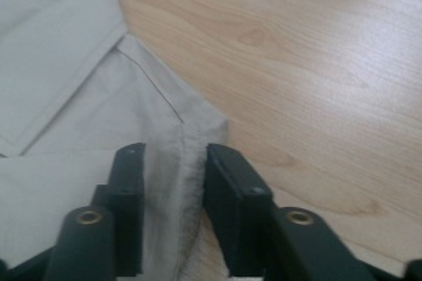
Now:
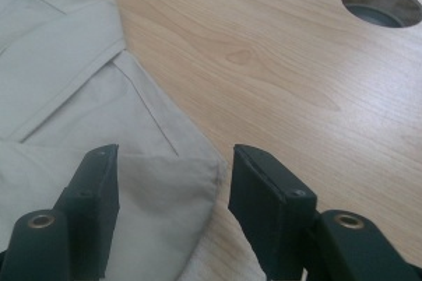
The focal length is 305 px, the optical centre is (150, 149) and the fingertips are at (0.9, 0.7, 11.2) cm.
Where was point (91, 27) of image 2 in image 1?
[89, 11]
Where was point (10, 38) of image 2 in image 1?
[1, 30]
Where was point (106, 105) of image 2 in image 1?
[117, 95]
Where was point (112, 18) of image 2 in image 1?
[109, 0]
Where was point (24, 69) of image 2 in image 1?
[22, 63]
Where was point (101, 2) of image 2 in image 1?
out of view
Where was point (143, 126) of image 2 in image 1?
[159, 114]
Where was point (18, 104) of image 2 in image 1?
[22, 102]
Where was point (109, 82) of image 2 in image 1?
[117, 69]
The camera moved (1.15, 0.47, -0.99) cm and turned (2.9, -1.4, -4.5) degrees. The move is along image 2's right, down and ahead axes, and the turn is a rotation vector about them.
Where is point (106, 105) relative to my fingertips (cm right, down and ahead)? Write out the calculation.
Same point in image 1: (117, 95)
Lens distortion: small
Corrected for the turn = (117, 95) rotated by (-2.9, 1.4, 4.5) degrees = (128, 109)
Parallax in x = 128 - 106 = 22 px
Pixels from centre = 128 - 150 = -22 px
Depth = (focal length × move right - pixels from centre × move ahead) / parallax = (305 × 1.15 - (-22) × (-0.99)) / 22 = (350.75 - 21.78) / 22 = 328.97 / 22 = 15.0 cm
Right of the camera = (x - centre x) × depth / focal length = (106 - 150) × 15.0 / 305 = -2.2 cm
Down from the camera = (y - centre y) × depth / focal length = (105 - 149) × 15.0 / 305 = -2.2 cm
From the fingertips = (right, down, depth) - fingertips = (-2.2, -2.2, 15.0) - (0.9, 0.7, 11.2) = (-3.1, -2.9, 3.8) cm
If I closed now, would that point be between the fingertips? no
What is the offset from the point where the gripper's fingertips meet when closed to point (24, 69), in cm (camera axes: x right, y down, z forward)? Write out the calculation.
Same point in image 1: (22, 63)
Lens distortion: small
Corrected for the turn = (22, 63) rotated by (-2.9, 1.4, 4.5) degrees = (39, 71)
Parallax in x = 39 - 24 = 15 px
Pixels from centre = 39 - 150 = -111 px
Depth = (focal length × move right - pixels from centre × move ahead) / parallax = (305 × 1.15 - (-111) × (-0.99)) / 15 = (350.75 - 109.89) / 15 = 240.86 / 15 = 16.1 cm
Right of the camera = (x - centre x) × depth / focal length = (24 - 150) × 16.1 / 305 = -6.7 cm
Down from the camera = (y - centre y) × depth / focal length = (69 - 149) × 16.1 / 305 = -4.2 cm
From the fingertips = (right, down, depth) - fingertips = (-6.7, -4.2, 16.1) - (0.9, 0.7, 11.2) = (-7.6, -4.9, 4.9) cm
If I closed now, would that point be between the fingertips? no
